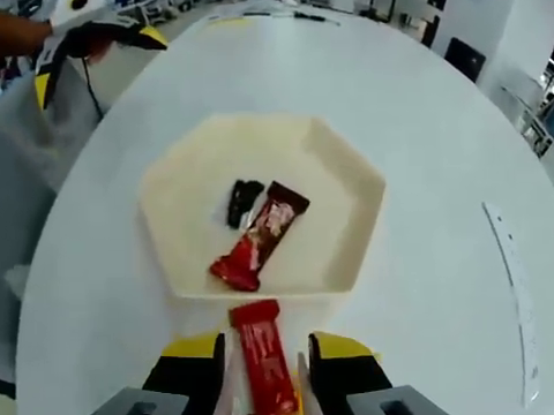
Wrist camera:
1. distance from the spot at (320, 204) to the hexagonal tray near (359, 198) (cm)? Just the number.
4.0
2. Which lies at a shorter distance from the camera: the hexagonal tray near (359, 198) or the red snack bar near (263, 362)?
red snack bar
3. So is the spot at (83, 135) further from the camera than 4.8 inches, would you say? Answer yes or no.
Yes.
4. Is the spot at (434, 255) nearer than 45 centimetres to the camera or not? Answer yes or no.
Yes.
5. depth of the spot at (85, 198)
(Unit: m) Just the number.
0.218
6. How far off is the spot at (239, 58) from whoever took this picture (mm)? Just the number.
452
